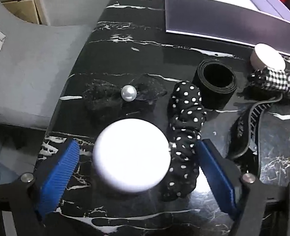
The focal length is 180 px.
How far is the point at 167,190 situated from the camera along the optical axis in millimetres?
118

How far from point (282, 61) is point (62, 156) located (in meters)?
0.26

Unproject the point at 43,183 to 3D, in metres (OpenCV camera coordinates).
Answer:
(-0.044, 0.031, 0.070)

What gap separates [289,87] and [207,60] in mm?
102

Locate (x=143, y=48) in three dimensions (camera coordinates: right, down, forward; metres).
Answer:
(-0.001, -0.081, 0.205)

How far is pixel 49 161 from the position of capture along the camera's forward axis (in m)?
0.08

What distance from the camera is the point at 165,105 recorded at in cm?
16.8

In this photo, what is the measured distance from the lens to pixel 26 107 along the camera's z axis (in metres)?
0.47

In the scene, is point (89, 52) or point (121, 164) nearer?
point (121, 164)

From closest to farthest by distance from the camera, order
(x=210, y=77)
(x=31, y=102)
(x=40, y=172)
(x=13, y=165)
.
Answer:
(x=40, y=172)
(x=210, y=77)
(x=31, y=102)
(x=13, y=165)

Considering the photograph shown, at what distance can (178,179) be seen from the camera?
114mm

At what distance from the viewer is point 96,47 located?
0.667 ft

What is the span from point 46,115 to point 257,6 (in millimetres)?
617

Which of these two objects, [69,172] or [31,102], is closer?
[69,172]

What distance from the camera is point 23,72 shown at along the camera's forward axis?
520mm

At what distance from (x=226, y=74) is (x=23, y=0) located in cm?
88.9

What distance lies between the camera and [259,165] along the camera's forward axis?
0.12 m
